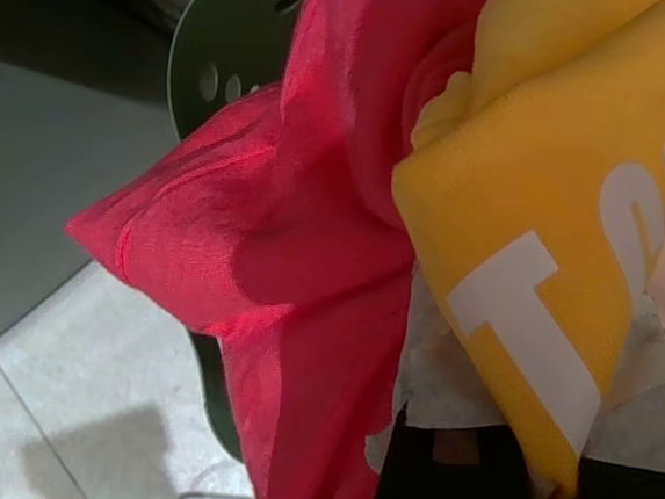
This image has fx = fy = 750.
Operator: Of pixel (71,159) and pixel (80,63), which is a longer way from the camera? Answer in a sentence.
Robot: Pixel (71,159) is deeper.
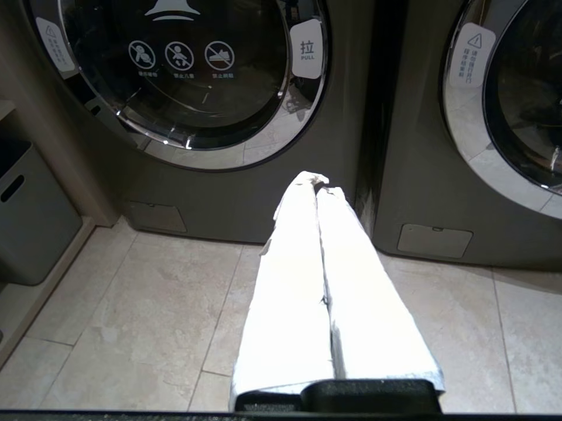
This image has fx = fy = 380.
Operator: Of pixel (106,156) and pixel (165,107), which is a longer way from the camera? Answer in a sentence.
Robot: Pixel (106,156) is deeper.
